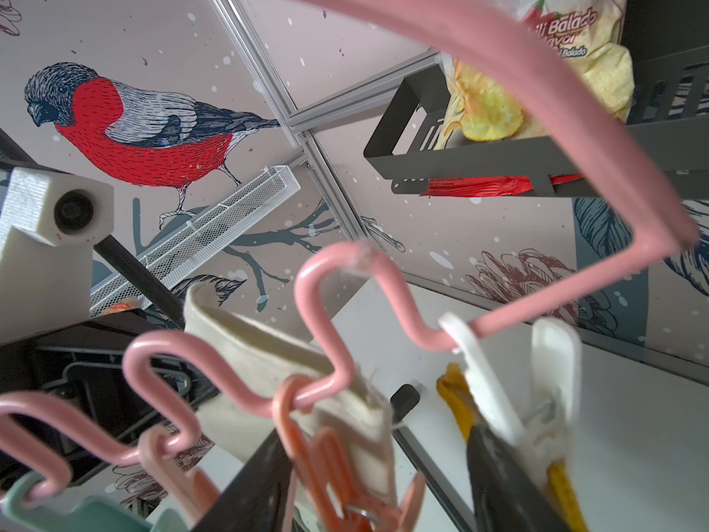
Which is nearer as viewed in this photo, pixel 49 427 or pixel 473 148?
pixel 49 427

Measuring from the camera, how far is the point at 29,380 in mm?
147

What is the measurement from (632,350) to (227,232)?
28.30 inches

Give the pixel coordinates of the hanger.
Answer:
[626, 179]

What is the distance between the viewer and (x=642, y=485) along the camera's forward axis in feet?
1.036

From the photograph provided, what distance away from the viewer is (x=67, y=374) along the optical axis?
0.150 m

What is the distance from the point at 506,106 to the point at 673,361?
1.397ft

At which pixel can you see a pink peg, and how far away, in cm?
[316,455], 9.1 cm

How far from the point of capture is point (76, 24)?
53.0 centimetres

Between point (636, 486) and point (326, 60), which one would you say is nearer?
point (636, 486)

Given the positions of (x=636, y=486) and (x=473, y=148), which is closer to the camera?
(x=473, y=148)

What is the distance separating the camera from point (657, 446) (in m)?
0.331

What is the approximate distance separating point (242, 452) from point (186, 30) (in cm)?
72.2

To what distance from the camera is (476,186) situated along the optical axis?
0.280 m

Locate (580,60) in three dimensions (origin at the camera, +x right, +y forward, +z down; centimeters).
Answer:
(15.4, 19.6, -13.1)

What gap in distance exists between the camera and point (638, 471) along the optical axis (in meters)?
0.325

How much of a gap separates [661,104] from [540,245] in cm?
29.7

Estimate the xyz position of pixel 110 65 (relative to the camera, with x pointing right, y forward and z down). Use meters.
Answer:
(-0.420, 0.561, -0.324)

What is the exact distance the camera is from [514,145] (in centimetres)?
21.1
